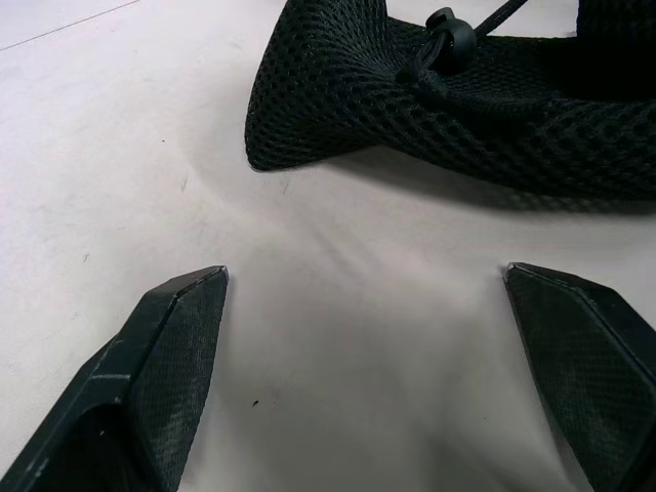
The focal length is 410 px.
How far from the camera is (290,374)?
91 mm

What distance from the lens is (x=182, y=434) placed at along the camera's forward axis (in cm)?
7.2

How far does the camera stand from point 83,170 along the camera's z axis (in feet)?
0.451

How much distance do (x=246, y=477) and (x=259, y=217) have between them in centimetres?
6.8

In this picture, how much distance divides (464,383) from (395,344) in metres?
0.017

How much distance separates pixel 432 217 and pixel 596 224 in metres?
0.042

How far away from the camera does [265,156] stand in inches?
5.09

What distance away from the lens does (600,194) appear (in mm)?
101

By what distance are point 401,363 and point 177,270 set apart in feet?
0.208

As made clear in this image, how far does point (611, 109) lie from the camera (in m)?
0.089

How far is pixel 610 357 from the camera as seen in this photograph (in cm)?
6.3

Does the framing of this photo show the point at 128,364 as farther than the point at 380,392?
No

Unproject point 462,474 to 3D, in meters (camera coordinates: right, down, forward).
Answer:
(0.026, 0.044, 0.079)

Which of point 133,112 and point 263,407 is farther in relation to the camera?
point 133,112

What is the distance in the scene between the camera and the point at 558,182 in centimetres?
9.7

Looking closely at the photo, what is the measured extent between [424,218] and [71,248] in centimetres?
10.2

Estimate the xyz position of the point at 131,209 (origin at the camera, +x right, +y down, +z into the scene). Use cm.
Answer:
(-6.1, -1.2, 12.4)

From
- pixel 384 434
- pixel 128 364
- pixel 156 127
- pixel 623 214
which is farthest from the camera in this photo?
pixel 156 127

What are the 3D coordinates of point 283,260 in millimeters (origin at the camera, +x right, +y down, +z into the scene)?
(-12, 3, 110)

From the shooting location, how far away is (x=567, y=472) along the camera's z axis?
7.9cm

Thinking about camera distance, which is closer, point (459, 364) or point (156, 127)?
point (459, 364)

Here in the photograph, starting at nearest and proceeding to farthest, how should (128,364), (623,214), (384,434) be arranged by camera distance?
1. (128,364)
2. (384,434)
3. (623,214)
